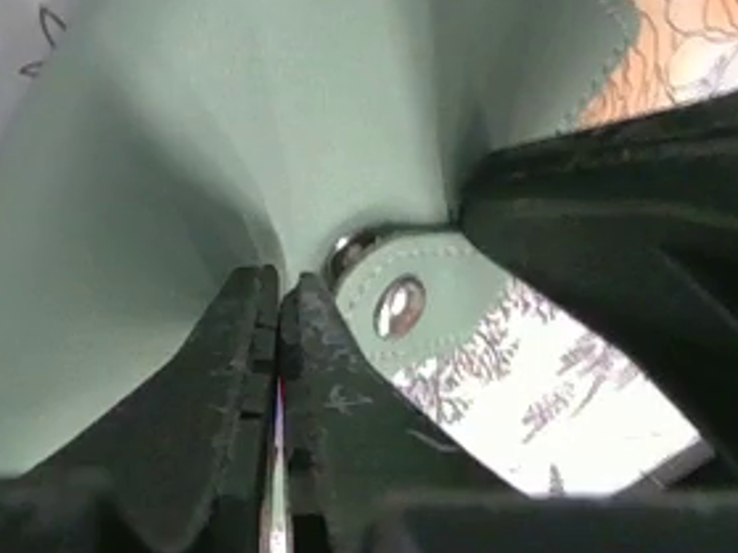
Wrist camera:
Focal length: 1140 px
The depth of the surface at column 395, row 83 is 14.8 cm.
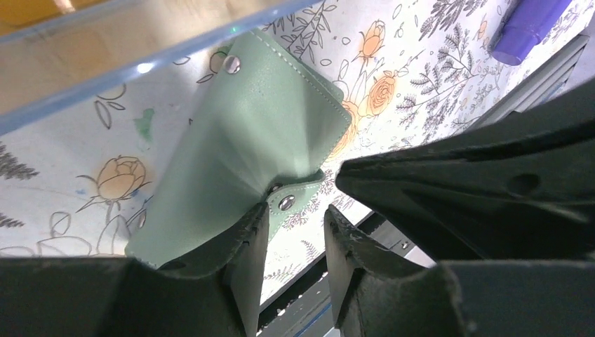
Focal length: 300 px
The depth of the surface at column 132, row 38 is 9.4 cm.
